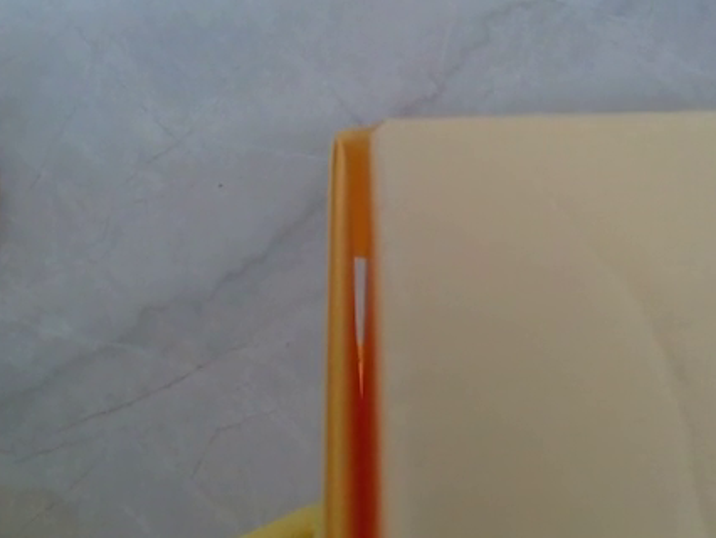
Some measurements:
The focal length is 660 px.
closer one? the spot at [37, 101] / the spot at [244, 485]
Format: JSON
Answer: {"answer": "spot at [244, 485]"}
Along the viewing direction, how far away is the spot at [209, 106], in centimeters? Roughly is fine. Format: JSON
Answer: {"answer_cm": 17}
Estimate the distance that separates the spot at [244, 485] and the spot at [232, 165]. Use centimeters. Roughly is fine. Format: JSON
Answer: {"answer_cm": 8}
